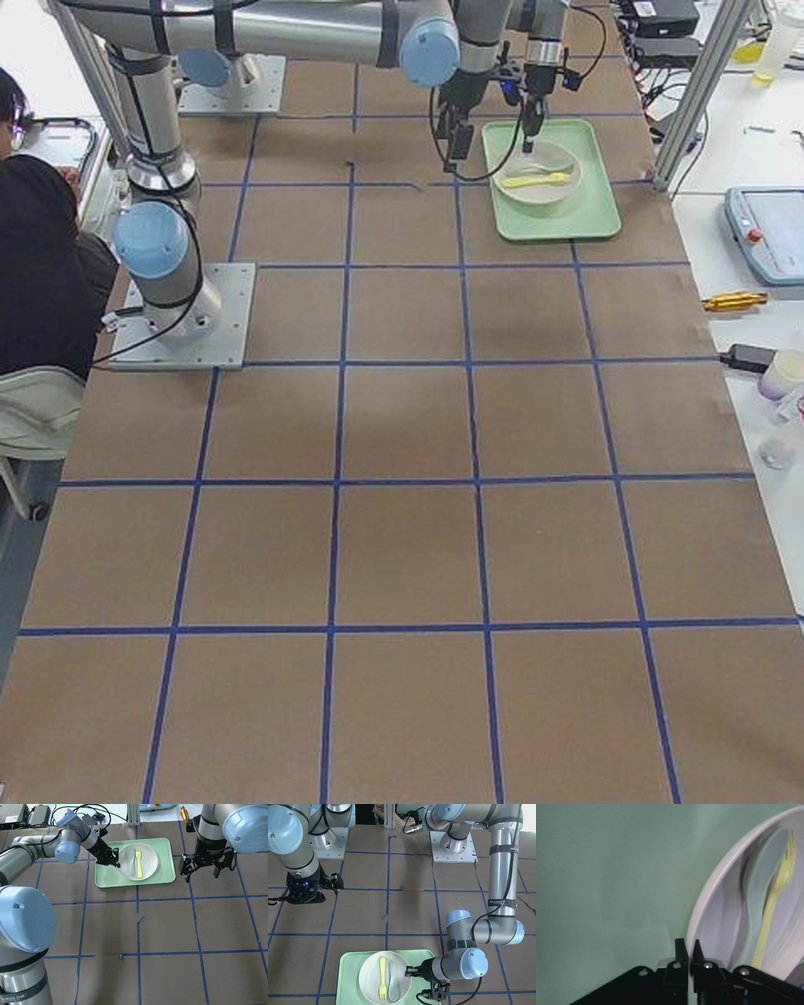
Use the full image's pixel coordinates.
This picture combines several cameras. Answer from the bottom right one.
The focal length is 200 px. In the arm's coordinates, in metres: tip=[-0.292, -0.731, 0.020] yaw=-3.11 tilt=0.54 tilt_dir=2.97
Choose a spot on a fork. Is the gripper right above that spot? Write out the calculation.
Fork: at (770, 909)
Spot straight below the gripper: (674, 940)
Gap right in the picture ≈ 0.116 m
Gap up in the picture ≈ 0.011 m
Picture right, in the arm's axes = (cos(yaw), sin(yaw)) = (cos(-3.11), sin(-3.11)) = (-1.000, -0.032)
Picture up, in the arm's axes = (-sin(yaw), cos(yaw)) = (0.032, -1.000)
Move = gap right × picture right + gap up × picture up = 0.116 × (-1.000, -0.032) + 0.011 × (0.032, -1.000) = (-0.116, -0.015) m
Target = tip + move = (-0.292, -0.731) + (-0.116, -0.015) = (-0.408, -0.746) m
Distance to move = √((-0.116)² + (-0.015)²) = 0.117 m
Lined up (within 0.02 m)? 0.117 ≥ 0.02, so no
